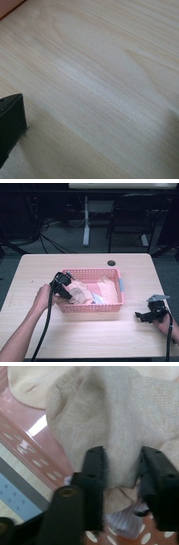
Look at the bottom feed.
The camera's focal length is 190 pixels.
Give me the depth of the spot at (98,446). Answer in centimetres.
Around 10.5 centimetres.
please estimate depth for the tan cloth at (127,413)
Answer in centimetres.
It's 10.1 centimetres away.
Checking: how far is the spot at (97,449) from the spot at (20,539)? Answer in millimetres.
Roughly 53 millimetres.
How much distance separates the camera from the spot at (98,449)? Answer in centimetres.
Roughly 10.0 centimetres.
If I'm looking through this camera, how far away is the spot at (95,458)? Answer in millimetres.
91 millimetres from the camera.
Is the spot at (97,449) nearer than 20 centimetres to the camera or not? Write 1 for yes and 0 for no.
1
